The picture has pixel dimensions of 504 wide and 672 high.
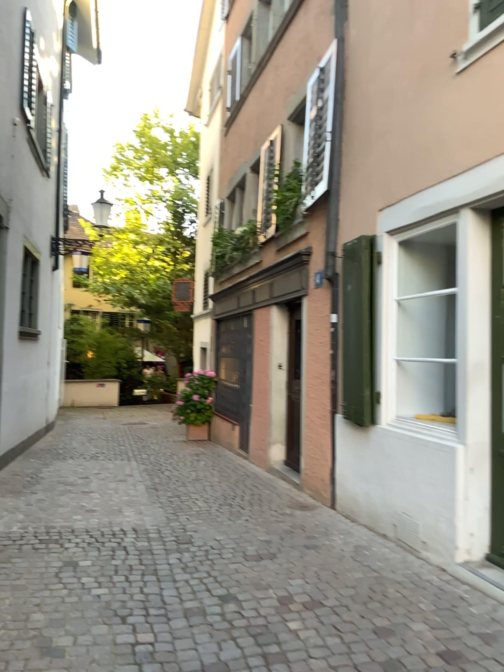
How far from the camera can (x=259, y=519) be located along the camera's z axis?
15.1 feet

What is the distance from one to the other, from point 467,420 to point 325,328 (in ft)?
5.77

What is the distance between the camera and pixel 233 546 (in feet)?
13.0

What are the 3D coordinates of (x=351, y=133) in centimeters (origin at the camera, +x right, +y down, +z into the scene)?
(87, -168, 482)

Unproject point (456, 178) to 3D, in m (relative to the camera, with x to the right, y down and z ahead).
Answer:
(1.31, -0.95, 3.54)

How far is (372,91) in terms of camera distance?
15.0ft

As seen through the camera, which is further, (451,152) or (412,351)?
(412,351)

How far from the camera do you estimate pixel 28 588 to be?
3.16m

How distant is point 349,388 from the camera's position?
15.5 ft

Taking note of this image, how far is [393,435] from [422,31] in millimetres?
2926

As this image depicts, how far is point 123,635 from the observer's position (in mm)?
2648

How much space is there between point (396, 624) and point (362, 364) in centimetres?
216

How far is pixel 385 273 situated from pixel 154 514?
2.77 m

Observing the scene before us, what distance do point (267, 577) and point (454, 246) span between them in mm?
2684

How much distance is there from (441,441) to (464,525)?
527 mm

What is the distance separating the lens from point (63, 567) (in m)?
3.49

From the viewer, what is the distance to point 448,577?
3.35 metres

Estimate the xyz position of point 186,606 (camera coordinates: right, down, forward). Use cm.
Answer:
(-34, 148, 298)

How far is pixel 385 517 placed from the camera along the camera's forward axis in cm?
414

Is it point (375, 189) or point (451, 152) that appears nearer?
point (451, 152)
